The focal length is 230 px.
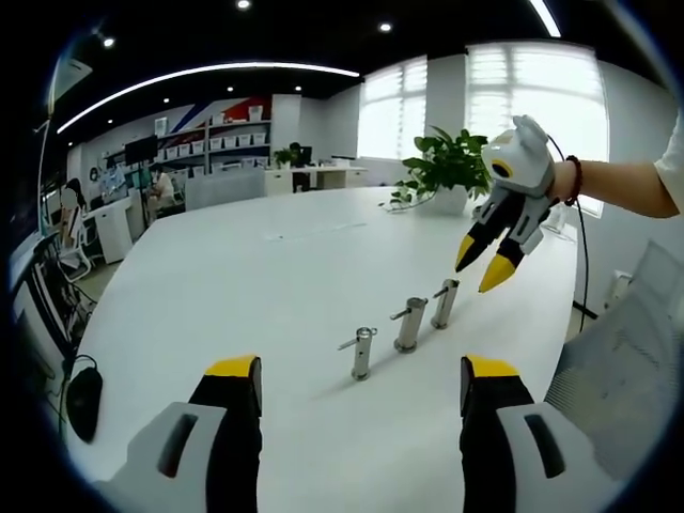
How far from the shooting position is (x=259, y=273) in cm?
37.8

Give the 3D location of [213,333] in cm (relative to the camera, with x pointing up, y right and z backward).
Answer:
(-9.3, -18.3, -23.5)

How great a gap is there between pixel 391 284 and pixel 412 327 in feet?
0.473

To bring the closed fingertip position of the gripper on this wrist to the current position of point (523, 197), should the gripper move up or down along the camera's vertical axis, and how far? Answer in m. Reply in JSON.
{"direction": "up", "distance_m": 0.134}

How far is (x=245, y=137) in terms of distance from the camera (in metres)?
4.004

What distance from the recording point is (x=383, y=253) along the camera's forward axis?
1.558ft

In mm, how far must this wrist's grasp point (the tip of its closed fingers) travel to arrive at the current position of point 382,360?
124

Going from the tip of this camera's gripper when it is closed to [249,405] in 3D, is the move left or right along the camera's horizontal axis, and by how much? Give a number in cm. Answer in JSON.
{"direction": "left", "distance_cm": 4.5}

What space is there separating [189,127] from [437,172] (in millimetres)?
5536

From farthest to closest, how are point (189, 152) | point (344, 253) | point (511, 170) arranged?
1. point (189, 152)
2. point (344, 253)
3. point (511, 170)

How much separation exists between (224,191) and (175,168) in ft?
14.295

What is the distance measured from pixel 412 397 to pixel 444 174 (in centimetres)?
78.2

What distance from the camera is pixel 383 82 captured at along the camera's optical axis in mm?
3055

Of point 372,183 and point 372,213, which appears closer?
point 372,213

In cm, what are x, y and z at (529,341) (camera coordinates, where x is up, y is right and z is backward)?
(-11.4, 24.4, -23.6)

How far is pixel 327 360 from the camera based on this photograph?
0.224m

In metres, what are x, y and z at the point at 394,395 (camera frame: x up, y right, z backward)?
(-0.129, 0.036, -0.186)

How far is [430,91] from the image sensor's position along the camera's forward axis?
230.5 cm

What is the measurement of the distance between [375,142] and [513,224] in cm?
396.5

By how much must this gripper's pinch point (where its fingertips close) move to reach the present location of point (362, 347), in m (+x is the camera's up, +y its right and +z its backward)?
(-0.016, 0.001, -0.068)

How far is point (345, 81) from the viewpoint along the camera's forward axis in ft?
12.123

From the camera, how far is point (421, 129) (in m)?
2.756

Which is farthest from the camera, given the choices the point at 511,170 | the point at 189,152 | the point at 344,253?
the point at 189,152

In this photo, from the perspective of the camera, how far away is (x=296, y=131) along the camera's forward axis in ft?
14.997

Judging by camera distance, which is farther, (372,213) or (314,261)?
(372,213)

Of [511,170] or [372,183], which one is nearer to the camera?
[511,170]

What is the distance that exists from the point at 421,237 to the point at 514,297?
0.972ft
